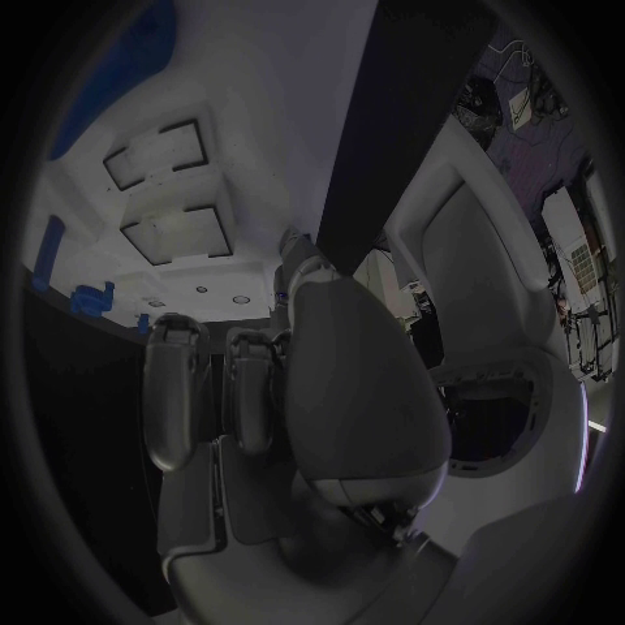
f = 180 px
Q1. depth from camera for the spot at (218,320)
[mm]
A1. 299mm, roughly.

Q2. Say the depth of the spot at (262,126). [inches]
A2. 2.5in from the camera.

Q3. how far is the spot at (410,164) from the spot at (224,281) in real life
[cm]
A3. My estimate is 18.9cm.

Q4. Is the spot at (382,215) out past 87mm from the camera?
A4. Yes.

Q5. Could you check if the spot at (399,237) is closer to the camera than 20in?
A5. Yes.

